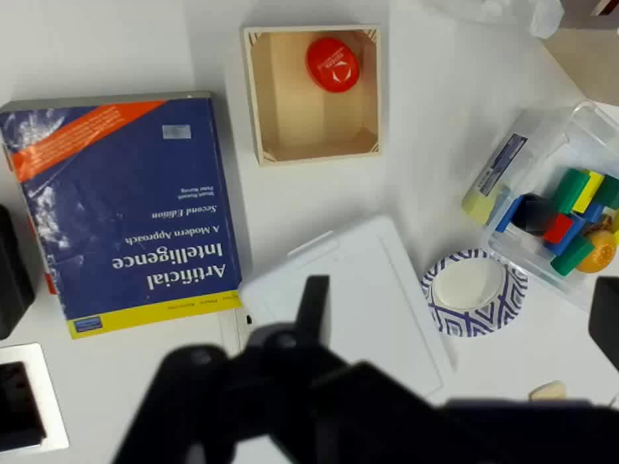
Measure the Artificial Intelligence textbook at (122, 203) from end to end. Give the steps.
Real span ≈ 24.4 cm
Endpoints: (105, 96), (142, 324)
Span in pixels = sqrt((142 - 105)^2 + (324 - 96)^2) = 231 px
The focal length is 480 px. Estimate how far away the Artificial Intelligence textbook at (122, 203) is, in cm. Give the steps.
Depth = focal length * real span / span in pixels = 480 * 24.4 / 231 = 50.7 cm
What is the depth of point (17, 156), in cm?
44.2
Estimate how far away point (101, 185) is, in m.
0.473
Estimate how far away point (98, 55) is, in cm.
46.5
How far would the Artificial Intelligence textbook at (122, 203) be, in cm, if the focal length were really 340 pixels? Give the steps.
Depth = focal length * real span / span in pixels = 340 * 24.4 / 231 = 35.9 cm
